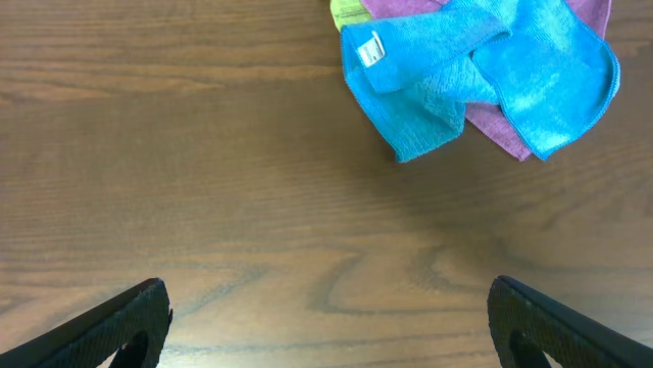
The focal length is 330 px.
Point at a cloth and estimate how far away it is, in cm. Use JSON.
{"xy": [506, 52], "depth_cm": 33.2}
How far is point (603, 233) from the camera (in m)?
0.314
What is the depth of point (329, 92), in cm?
33.5
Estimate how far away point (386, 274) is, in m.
0.291
